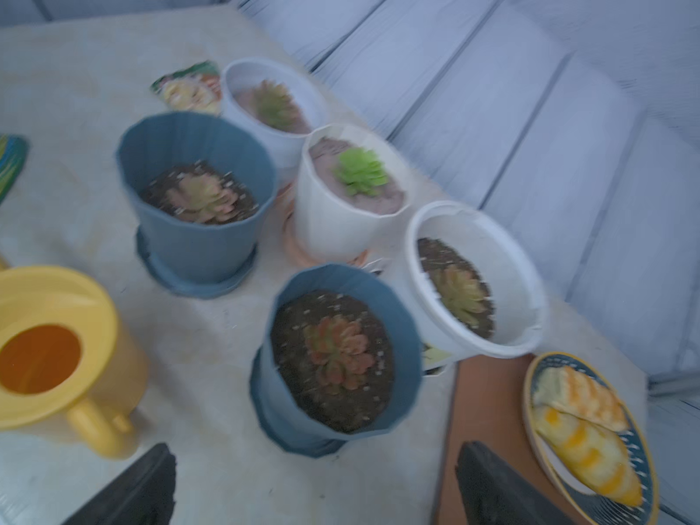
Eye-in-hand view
how much further does the gripper need to advance to be level with the yellow watering can Answer: 0.086 m.
Whether the yellow watering can is to the gripper's right. Write 1 for yes and 0 for no. Answer: 0
